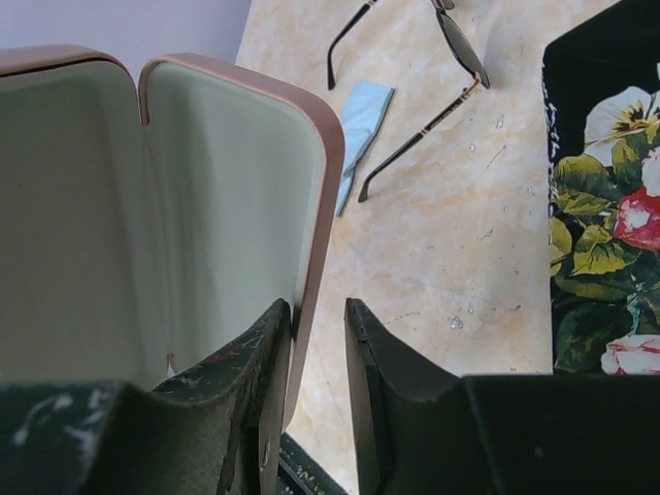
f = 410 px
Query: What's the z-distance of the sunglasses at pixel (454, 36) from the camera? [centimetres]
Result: About 27.1 centimetres.
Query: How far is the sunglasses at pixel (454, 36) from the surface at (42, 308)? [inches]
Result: roughly 11.0 inches
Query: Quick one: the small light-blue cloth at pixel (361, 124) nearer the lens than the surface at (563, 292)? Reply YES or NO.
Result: NO
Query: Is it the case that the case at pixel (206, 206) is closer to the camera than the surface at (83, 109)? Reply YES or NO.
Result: NO
